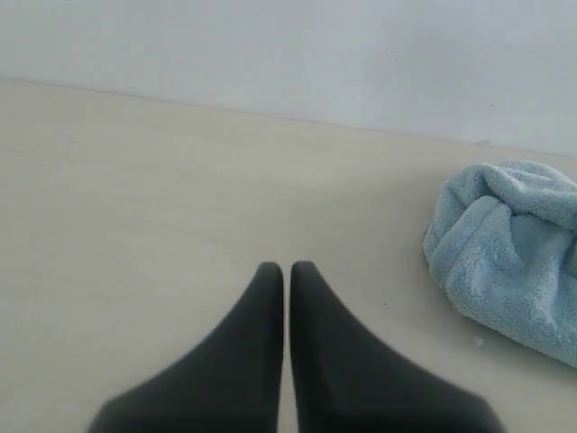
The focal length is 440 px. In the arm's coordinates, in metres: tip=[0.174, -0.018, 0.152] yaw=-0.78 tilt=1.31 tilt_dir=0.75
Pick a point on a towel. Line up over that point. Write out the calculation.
Towel: pixel (509, 253)
Where the gripper would land: below the image
Offset right in the image ≈ 0.191 m
Offset up in the image ≈ 0.176 m
Image right, in the arm's axes = (cos(yaw), sin(yaw)) = (cos(-0.78), sin(-0.78)) = (0.711, -0.703)
Image up, in the arm's axes = (-sin(yaw), cos(yaw)) = (0.703, 0.711)
Move = offset right × image right + offset up × image up = 0.191 × (0.711, -0.703) + 0.176 × (0.703, 0.711) = (0.260, -0.009) m
Target = tip + move = (0.174, -0.018) + (0.260, -0.009) = (0.434, -0.027) m
Distance to move = √(0.260² + (-0.009)²) = 0.260 m
Lined up before moving (within 0.02 m)? 0.260 ≥ 0.02, so no
